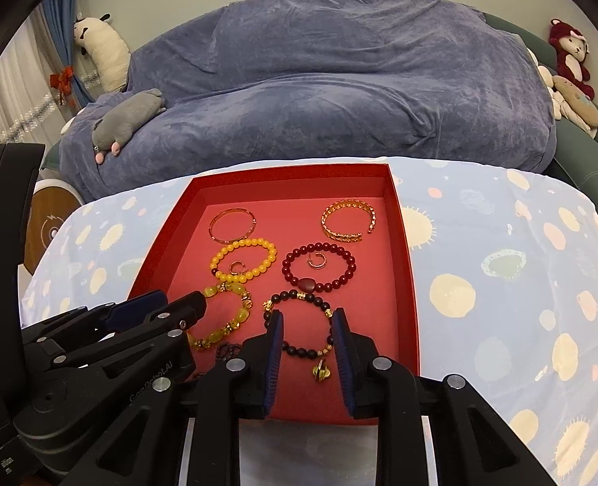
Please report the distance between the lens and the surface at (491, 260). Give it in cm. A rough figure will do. 20 cm
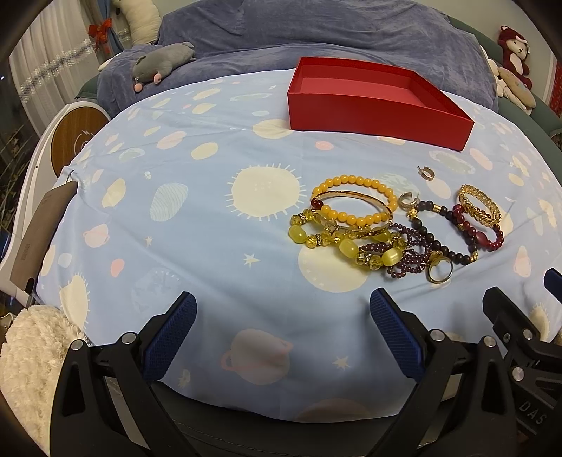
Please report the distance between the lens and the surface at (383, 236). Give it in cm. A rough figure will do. 14 cm
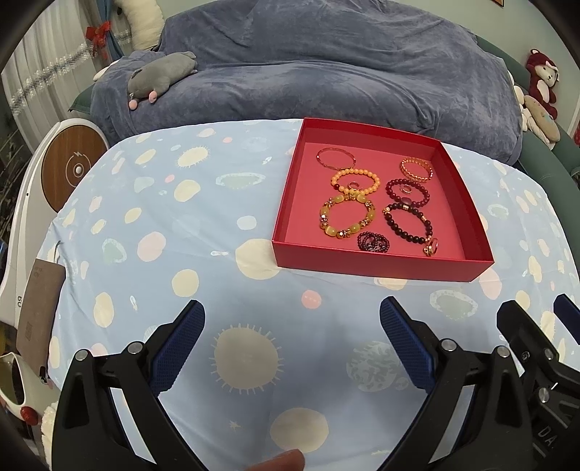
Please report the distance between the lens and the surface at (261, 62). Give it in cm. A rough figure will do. 92 cm
